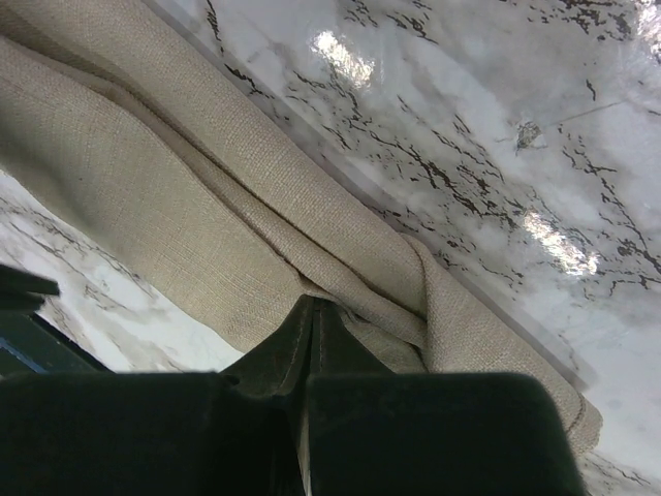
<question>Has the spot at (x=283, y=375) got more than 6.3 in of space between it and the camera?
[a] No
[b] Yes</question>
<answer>[a] No</answer>
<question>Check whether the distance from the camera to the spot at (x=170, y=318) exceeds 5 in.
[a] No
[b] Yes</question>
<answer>[b] Yes</answer>
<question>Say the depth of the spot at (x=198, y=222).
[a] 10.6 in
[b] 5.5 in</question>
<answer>[b] 5.5 in</answer>
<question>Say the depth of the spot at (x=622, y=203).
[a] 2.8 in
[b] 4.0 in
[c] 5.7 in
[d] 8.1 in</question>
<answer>[b] 4.0 in</answer>
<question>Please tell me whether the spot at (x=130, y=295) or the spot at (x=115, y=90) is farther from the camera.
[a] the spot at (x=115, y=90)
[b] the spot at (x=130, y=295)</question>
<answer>[b] the spot at (x=130, y=295)</answer>
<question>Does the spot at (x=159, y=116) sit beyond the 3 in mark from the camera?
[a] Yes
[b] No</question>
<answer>[a] Yes</answer>
